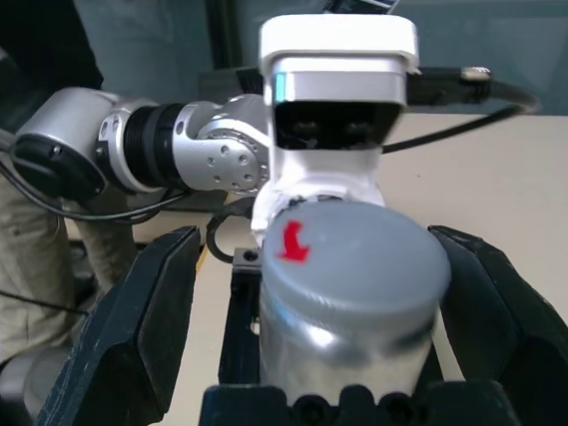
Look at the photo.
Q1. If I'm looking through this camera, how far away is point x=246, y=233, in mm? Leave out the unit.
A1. 384

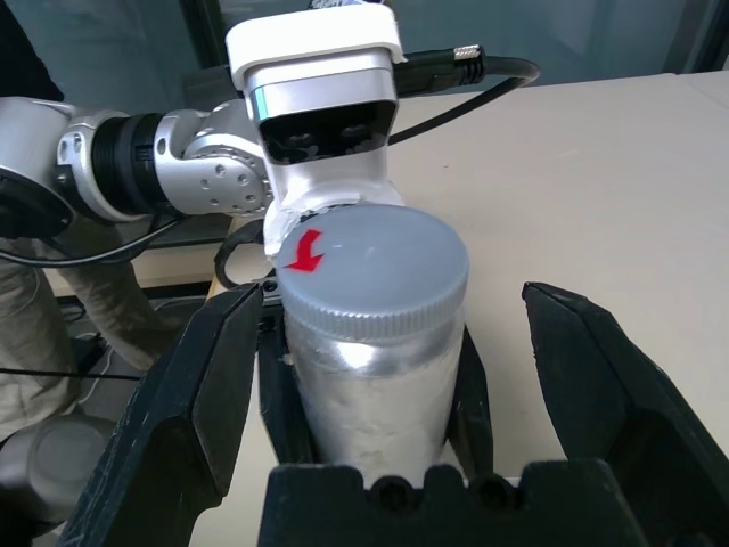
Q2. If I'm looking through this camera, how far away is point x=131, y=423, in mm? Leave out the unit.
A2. 74

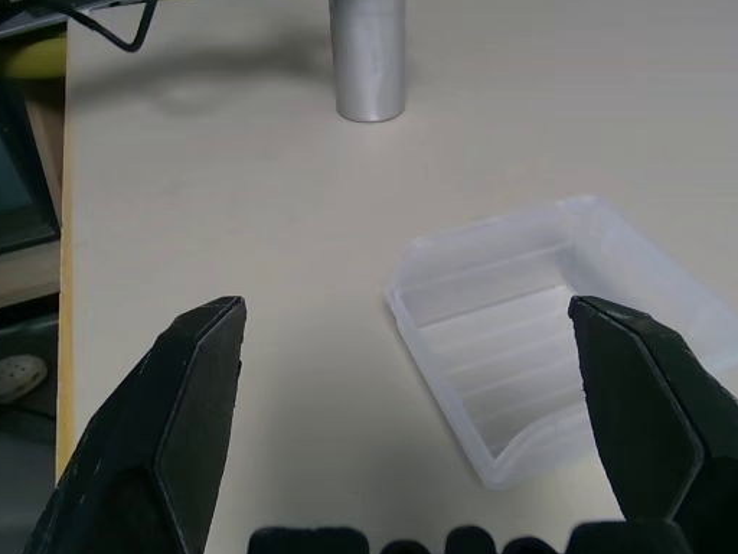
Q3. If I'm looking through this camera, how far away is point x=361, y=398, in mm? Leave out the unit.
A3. 232

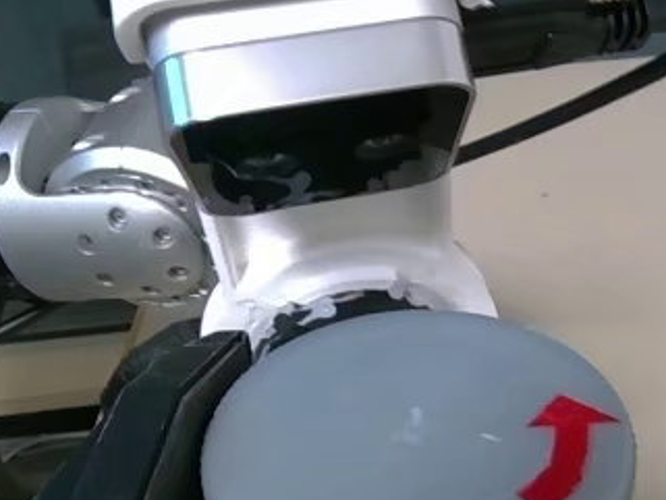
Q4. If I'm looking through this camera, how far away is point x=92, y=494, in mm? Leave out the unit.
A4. 82

